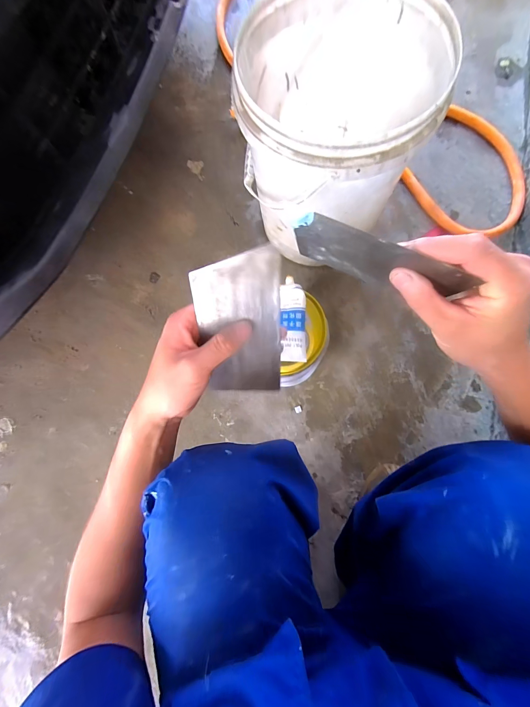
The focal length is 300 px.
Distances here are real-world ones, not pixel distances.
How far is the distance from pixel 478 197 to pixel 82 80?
81.2 cm

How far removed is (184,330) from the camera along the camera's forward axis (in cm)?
26.8

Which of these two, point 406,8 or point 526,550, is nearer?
point 526,550

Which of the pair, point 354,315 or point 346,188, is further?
point 354,315

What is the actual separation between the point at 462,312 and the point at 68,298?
77.9 centimetres

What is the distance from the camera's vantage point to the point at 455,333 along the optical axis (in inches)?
9.19

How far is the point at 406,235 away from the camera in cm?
70.9

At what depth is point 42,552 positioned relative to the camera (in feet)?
2.016

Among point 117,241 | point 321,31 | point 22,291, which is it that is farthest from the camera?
point 117,241

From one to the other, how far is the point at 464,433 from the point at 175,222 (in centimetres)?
81.2

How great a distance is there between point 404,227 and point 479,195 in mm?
195

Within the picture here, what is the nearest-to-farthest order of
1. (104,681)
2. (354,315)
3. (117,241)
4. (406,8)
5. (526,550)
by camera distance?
1. (526,550)
2. (104,681)
3. (406,8)
4. (354,315)
5. (117,241)

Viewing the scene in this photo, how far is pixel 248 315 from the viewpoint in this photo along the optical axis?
267 mm

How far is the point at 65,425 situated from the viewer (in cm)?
66.4

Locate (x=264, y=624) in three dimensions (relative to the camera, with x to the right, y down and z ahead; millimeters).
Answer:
(0, 198, 222)

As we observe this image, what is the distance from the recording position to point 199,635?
21.5 cm

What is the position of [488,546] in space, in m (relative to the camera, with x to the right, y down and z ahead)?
(0.150, 0.130, 0.204)

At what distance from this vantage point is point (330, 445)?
2.045 ft

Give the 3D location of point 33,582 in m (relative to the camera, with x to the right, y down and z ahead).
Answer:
(-0.458, 0.451, 0.599)

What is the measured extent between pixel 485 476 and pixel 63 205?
52.7 cm

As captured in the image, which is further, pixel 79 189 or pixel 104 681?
pixel 79 189

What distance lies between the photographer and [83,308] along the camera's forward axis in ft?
2.315

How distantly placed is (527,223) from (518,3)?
2.161 ft
